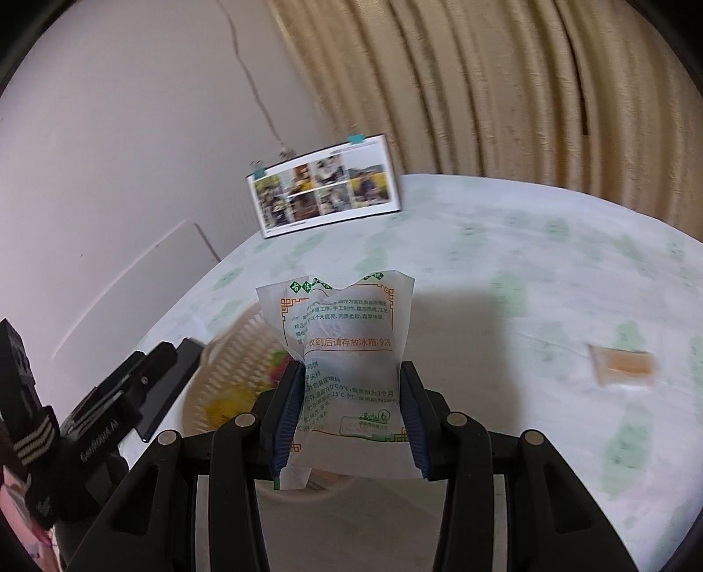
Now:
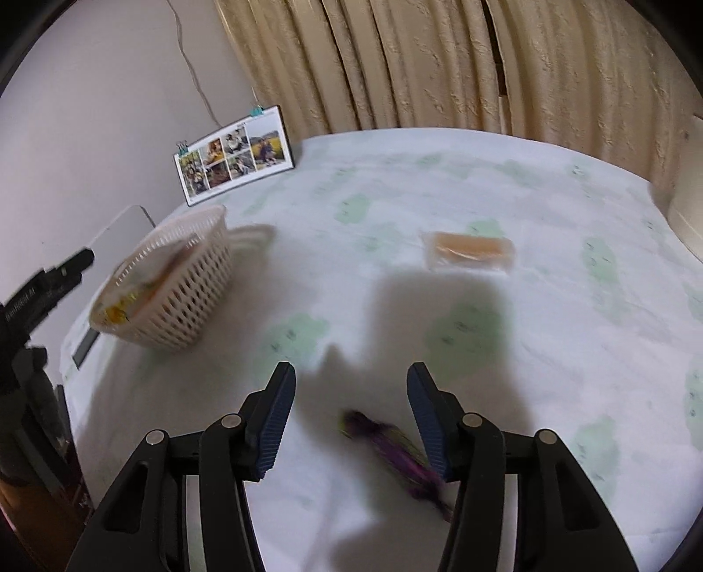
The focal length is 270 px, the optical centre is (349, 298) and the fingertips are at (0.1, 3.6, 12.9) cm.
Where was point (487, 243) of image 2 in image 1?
[643, 363]
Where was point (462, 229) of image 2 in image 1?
[615, 336]
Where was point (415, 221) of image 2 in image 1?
[576, 323]
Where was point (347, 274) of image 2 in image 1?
[536, 392]
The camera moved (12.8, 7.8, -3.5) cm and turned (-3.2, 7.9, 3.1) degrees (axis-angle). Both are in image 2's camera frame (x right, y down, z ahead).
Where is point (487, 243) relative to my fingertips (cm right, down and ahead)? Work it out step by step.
Match in image 1: (643, 363)
Lens distortion: too large to triangulate
Depth ≈ 18.7 cm
Right of the camera ≈ 10.8 cm
Down from the camera ≈ -4.2 cm
From the fingertips = (right, down, depth) - fingertips = (10.8, -4.2, 18.7) - (0.1, 3.6, 12.9) = (10.7, -7.8, 5.8) cm
If I closed now, would that point be between the fingertips? no
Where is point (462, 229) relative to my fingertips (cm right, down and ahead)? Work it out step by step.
Match in image 1: (615, 336)
Lens distortion: too large to triangulate
Depth ≈ 23.2 cm
Right of the camera ≈ 10.7 cm
Down from the camera ≈ -6.4 cm
From the fingertips = (right, down, depth) - fingertips = (10.7, -6.4, 23.2) - (0.1, 3.6, 12.9) = (10.6, -10.0, 10.3) cm
If I closed now, would that point be between the fingertips? no
